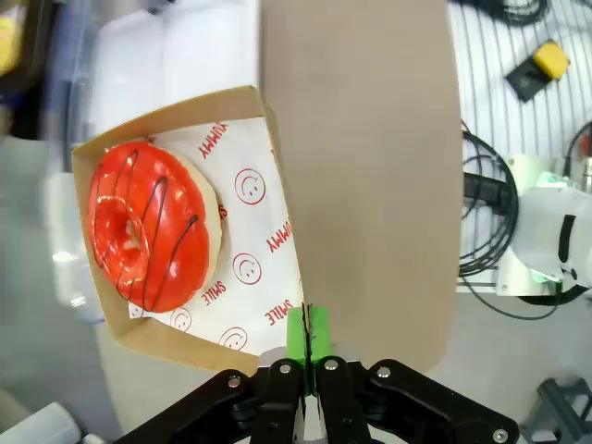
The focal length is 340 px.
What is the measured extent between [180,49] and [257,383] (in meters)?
0.48

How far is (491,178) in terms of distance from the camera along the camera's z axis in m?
0.48

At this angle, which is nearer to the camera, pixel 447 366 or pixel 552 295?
pixel 552 295

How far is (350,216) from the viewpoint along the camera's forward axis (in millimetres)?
411

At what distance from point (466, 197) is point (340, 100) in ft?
0.81

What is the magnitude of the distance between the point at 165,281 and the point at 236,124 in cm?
8.4

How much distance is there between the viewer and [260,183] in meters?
0.16

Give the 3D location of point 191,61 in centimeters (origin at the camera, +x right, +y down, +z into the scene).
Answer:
(-14.9, -23.8, 42.8)

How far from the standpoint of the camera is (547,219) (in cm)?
36.3

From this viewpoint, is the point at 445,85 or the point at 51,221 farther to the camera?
the point at 445,85

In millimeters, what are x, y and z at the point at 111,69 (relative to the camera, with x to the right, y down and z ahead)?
(-313, -267, 467)

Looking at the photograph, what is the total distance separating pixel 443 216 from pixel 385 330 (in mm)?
165

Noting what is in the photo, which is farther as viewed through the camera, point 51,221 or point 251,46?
point 251,46

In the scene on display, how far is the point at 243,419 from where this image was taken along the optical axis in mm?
95

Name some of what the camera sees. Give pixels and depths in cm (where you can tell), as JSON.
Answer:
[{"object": "cardboard box", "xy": [177, 339]}, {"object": "red donut", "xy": [149, 228], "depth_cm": 14.5}]

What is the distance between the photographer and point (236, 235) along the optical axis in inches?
6.68

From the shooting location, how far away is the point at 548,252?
1.178 ft

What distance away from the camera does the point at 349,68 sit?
387 mm
